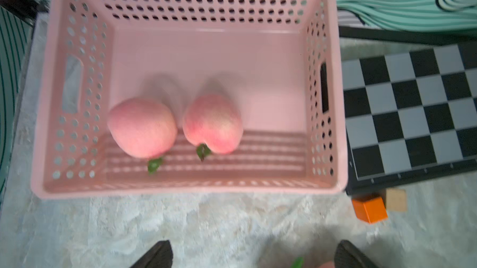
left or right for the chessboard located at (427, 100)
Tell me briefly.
For the chessboard, it's right.
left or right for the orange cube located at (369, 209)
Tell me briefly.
For the orange cube located at (369, 209), it's right.
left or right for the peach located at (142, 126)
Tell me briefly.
For the peach located at (142, 126), it's left.
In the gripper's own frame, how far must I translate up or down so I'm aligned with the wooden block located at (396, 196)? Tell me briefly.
Move 86 mm down.
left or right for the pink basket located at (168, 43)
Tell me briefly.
For the pink basket, it's left.
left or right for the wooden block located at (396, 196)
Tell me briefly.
For the wooden block located at (396, 196), it's right.
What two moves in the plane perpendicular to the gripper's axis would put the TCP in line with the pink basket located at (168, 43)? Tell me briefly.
Move 134 mm left and 99 mm up.
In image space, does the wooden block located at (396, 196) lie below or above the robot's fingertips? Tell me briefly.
In the picture, the wooden block located at (396, 196) is above the robot's fingertips.
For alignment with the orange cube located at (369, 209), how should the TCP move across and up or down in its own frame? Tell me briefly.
Move 169 mm right and 101 mm down.
